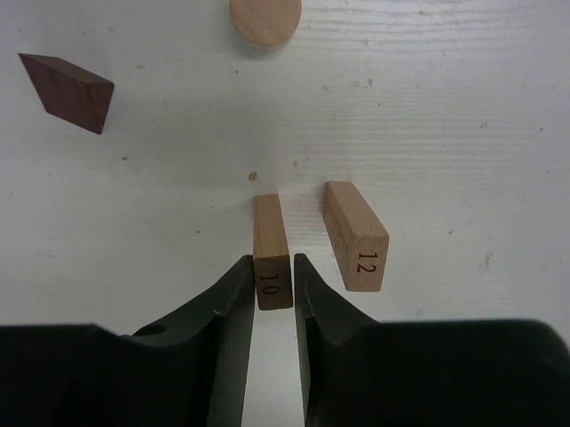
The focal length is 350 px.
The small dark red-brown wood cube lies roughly 121 millimeters from the fingertips.
